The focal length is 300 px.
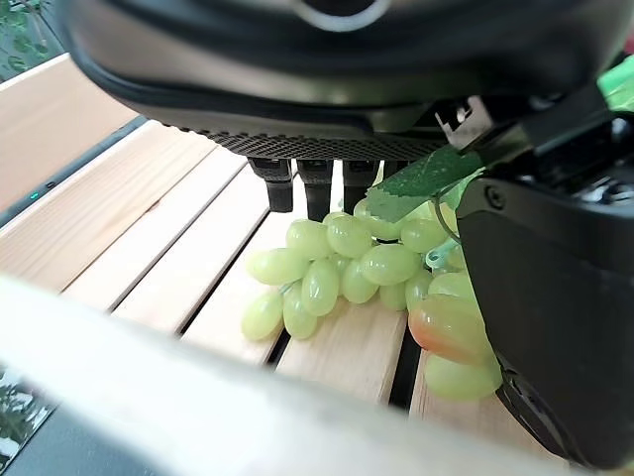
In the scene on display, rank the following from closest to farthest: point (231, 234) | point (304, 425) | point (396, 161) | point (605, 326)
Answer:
point (605, 326) → point (396, 161) → point (304, 425) → point (231, 234)

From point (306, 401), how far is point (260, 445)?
0.026m

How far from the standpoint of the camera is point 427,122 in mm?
67

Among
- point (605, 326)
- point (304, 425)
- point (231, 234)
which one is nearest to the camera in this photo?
point (605, 326)

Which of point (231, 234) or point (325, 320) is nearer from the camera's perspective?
point (325, 320)

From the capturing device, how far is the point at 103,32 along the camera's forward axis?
0.046m

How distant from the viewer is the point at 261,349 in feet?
0.517

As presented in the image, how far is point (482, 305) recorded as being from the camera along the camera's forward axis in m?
0.082

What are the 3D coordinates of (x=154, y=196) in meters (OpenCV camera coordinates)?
(-0.179, -0.052, 0.307)

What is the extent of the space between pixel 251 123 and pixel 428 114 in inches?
1.48

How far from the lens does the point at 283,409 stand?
0.439 feet

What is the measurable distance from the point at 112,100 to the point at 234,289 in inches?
9.24

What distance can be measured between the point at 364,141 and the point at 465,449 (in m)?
0.117

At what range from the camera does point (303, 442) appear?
120 millimetres

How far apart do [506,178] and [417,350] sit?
0.100 m

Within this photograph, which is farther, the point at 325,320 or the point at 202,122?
the point at 325,320

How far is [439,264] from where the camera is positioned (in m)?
0.139

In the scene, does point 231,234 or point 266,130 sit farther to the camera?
point 231,234

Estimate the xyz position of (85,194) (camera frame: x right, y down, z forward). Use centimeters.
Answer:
(-21.4, -4.6, 26.3)

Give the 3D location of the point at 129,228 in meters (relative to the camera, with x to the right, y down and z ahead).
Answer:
(-0.180, -0.017, 0.270)

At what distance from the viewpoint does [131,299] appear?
0.690 ft

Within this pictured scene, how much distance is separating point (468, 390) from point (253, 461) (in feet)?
0.301

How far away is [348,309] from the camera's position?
159 mm
